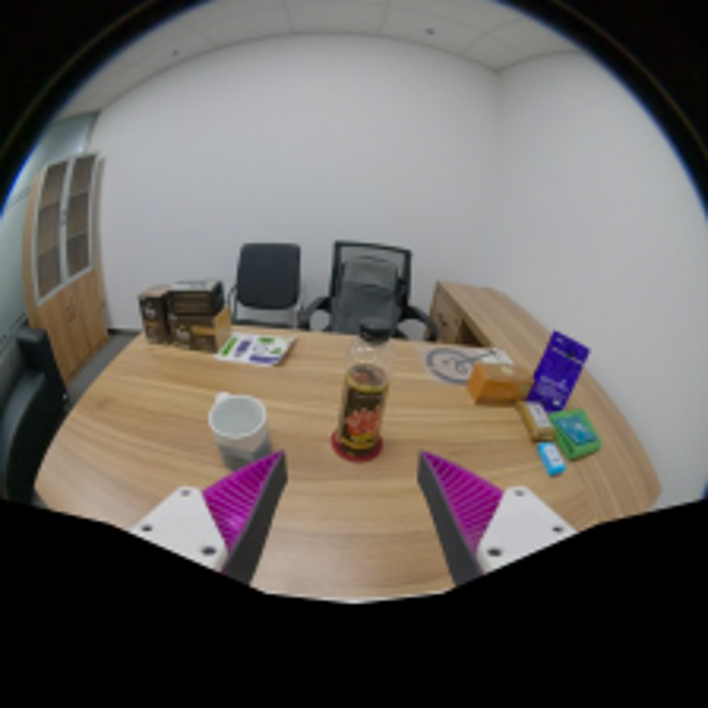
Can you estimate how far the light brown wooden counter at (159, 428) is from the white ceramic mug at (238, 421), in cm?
It's about 18.0 cm.
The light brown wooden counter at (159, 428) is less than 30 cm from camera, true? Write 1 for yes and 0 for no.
0
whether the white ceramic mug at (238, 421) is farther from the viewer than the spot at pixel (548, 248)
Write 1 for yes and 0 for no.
0
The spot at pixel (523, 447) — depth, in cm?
Roughly 47.5 cm.
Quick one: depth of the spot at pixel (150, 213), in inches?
55.8 in, roughly.
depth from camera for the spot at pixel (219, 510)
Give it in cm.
Approximately 8.3 cm.
